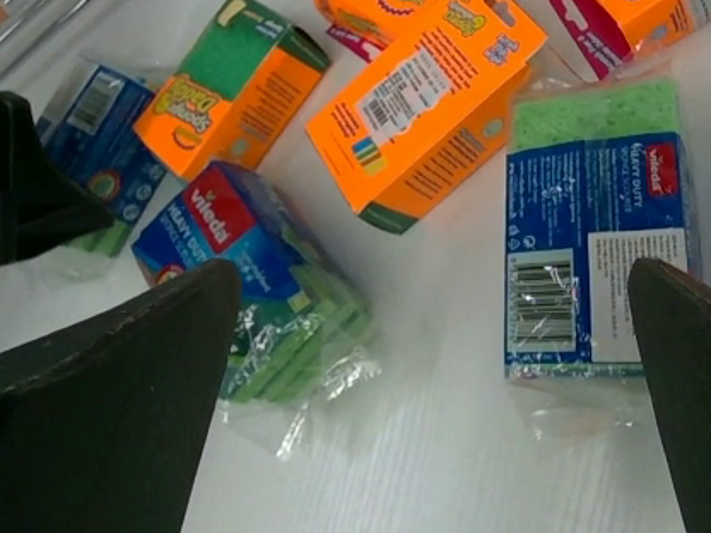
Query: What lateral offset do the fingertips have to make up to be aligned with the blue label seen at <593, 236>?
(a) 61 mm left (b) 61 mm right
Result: (b)
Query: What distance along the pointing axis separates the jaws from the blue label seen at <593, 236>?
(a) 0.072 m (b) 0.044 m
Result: (a)
